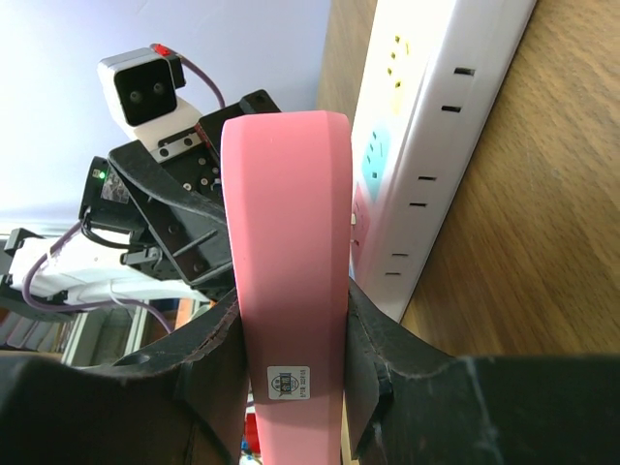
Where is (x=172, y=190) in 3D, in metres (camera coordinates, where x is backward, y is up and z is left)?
(-0.223, 0.026, 0.081)

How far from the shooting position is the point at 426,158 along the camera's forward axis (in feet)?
0.484

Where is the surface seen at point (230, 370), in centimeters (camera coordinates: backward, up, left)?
(-9.5, -3.3, 2.0)

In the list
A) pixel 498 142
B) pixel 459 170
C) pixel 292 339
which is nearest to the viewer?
pixel 292 339

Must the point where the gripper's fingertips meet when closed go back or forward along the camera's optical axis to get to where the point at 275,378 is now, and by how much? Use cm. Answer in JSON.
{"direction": "back", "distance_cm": 3.6}

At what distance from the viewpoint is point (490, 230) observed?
13.4 centimetres

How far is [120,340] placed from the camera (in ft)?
7.500

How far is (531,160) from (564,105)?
1.8cm

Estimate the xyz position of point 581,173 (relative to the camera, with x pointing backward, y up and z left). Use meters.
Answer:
(-0.096, 0.016, -0.068)

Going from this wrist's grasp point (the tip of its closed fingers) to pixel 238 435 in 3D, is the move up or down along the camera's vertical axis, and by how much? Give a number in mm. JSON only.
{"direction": "down", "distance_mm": 36}

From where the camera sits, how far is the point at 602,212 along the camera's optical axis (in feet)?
0.295

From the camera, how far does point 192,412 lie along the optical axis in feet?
0.216

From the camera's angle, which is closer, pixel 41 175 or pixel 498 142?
pixel 498 142

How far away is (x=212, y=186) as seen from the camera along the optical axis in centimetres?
27.1

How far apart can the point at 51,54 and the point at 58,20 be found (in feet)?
0.186

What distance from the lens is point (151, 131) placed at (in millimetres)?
270

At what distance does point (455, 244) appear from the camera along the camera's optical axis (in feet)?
0.519

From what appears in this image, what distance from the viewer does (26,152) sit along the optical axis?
69.1 centimetres

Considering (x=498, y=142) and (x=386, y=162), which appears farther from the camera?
(x=386, y=162)

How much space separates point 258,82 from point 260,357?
1.932 ft

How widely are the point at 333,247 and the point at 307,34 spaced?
0.557 metres

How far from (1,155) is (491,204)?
845mm

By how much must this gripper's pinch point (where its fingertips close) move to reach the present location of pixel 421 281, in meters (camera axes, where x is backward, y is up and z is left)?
(-0.042, -0.004, -0.060)

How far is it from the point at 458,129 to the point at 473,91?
0.046ft

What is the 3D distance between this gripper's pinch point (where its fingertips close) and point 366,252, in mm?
52

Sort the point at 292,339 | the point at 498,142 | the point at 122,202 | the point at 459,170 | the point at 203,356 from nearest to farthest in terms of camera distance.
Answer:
the point at 203,356 < the point at 292,339 < the point at 498,142 < the point at 459,170 < the point at 122,202

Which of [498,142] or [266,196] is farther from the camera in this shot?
[498,142]
